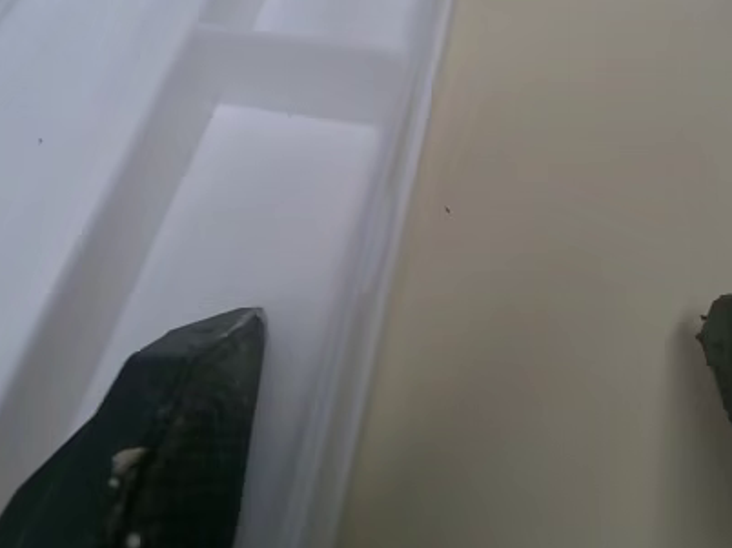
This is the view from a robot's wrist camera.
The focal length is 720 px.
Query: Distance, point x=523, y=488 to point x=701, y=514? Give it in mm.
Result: 24 millimetres
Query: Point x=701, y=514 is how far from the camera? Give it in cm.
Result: 9 centimetres
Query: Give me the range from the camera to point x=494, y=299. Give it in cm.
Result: 11 centimetres
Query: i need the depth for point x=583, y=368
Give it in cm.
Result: 11 centimetres
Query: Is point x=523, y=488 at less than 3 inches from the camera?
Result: no
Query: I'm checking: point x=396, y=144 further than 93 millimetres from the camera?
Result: yes
